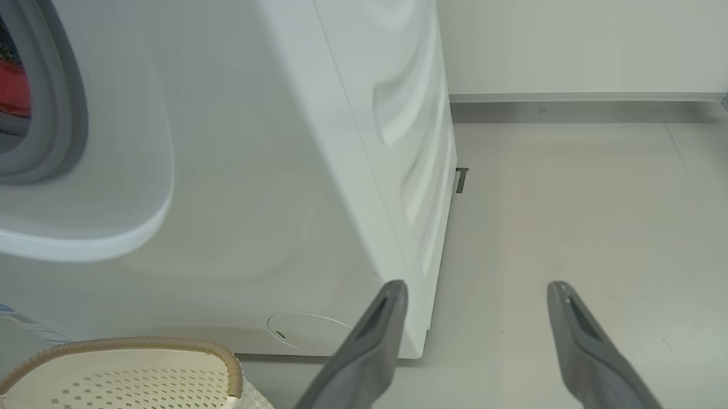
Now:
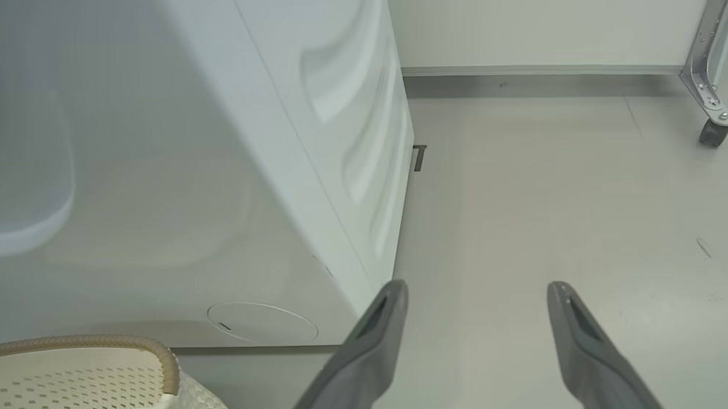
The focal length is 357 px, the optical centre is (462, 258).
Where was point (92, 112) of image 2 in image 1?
[199, 137]
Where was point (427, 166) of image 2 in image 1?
[469, 188]
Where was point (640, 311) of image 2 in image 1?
[685, 340]
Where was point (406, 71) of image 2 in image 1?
[452, 98]
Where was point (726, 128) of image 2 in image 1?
out of view
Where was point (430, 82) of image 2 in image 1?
[473, 108]
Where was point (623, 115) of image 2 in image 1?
[664, 141]
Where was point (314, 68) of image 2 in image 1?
[383, 99]
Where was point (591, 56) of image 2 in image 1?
[632, 84]
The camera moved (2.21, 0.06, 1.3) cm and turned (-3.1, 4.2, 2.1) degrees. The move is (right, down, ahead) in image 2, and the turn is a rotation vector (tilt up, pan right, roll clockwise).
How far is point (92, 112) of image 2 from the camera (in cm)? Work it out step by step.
Same point in image 1: (199, 137)
Lens distortion: too large to triangulate
Estimated depth ~ 17.6 cm
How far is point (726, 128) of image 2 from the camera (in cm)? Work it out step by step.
Same point in image 1: out of view, so can't triangulate
Estimated depth ~ 61.4 cm
